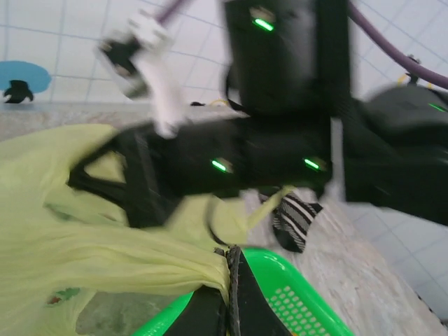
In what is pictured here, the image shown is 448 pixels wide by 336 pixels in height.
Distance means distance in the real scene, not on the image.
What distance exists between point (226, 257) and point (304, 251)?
0.475m

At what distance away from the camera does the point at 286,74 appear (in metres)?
0.141

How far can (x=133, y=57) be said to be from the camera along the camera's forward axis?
173 mm

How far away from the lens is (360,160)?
0.463ft

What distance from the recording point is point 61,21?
15.96 inches

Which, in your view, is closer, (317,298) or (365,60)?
(317,298)

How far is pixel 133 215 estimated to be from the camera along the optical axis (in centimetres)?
17.6

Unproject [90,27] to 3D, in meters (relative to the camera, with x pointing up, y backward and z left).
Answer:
(0.227, -0.433, 0.211)

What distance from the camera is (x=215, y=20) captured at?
0.559m

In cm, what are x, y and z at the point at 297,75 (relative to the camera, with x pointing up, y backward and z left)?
(4.8, -14.2, -3.8)

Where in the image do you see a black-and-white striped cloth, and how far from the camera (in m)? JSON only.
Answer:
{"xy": [294, 221], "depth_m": 0.536}

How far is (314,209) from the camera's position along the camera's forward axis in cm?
57.6

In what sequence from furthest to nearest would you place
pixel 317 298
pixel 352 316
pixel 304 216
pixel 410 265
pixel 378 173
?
pixel 410 265
pixel 304 216
pixel 352 316
pixel 317 298
pixel 378 173

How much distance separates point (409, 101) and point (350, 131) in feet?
0.140

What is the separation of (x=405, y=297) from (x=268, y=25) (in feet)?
2.145

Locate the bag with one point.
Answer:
[70, 231]

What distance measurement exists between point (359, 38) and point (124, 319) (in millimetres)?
757

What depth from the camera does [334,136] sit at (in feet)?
0.514
